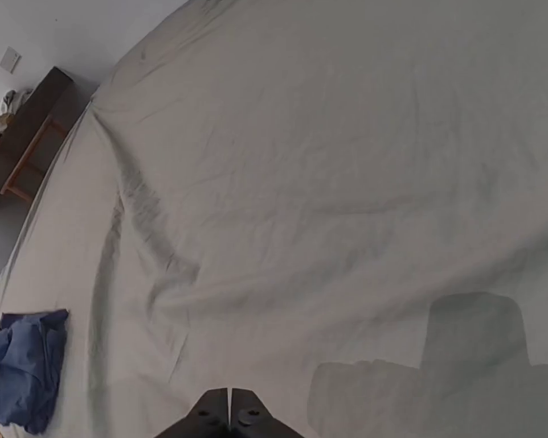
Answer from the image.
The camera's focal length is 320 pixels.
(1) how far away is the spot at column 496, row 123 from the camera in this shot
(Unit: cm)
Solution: The spot at column 496, row 123 sits about 18.8 centimeters away.
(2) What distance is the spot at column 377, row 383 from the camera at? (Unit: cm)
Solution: The camera is 15.1 centimeters from the spot at column 377, row 383.
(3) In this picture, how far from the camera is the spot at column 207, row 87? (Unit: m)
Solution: It's 0.467 meters away.
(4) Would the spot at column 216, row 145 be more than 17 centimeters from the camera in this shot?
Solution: Yes
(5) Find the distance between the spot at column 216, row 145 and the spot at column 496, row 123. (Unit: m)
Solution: Estimated: 0.277 meters.
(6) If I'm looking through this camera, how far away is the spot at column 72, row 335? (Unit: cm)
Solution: That's 33.8 centimeters.
